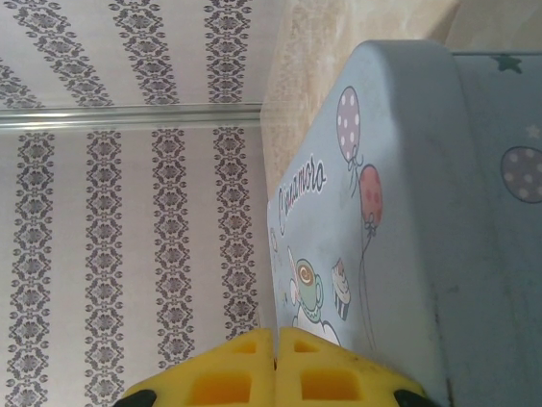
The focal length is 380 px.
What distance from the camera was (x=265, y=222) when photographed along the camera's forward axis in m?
0.814

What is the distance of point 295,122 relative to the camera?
479 millimetres

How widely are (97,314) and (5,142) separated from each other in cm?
40.8

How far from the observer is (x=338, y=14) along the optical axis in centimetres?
30.2

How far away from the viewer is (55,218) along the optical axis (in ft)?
2.517

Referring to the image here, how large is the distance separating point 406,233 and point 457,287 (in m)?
0.012

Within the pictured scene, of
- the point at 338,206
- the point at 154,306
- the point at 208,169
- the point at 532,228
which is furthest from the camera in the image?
the point at 208,169

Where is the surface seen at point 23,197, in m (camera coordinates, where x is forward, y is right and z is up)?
(0.769, -0.504, 0.012)

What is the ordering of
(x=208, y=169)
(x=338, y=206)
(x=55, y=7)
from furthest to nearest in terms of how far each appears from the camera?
1. (x=208, y=169)
2. (x=55, y=7)
3. (x=338, y=206)

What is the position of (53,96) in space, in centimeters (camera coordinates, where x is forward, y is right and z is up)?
(74.6, -43.0, 21.1)

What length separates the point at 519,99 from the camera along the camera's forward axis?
0.237ft

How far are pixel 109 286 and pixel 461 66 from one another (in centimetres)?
78.9

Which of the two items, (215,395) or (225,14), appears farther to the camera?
(225,14)

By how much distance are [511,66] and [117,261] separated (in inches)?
31.10

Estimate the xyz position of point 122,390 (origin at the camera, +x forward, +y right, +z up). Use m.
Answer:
(0.709, -0.280, -0.352)

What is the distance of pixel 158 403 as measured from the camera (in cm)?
6.0

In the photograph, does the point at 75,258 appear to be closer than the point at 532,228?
No

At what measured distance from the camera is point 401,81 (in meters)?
0.072

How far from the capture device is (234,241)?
803 mm

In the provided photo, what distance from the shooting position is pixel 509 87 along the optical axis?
0.239 ft

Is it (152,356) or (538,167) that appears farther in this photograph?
(152,356)

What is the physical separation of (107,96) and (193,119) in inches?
7.08

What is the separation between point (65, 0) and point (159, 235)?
0.440 m
